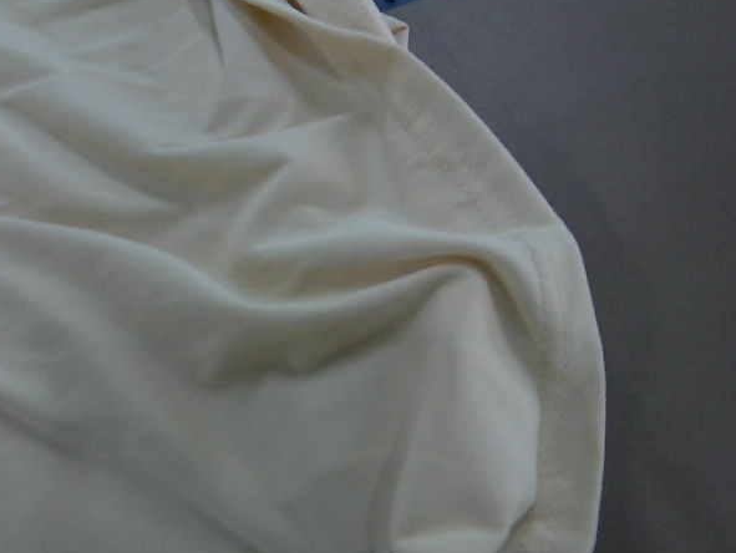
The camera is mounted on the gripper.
From this vantage point, how far off is the surface at [132, 4]? Give it in cm.
27.0

For the surface at [224, 241] and the surface at [172, 106], whose distance to the camera is larger?
surface at [172, 106]

In this image, which is closer: the surface at [420, 293] or the surface at [519, 37]?
surface at [420, 293]

Please compute the straight-line distance between the surface at [172, 508] and the surface at [224, 241]. Give it in cm.
9.3

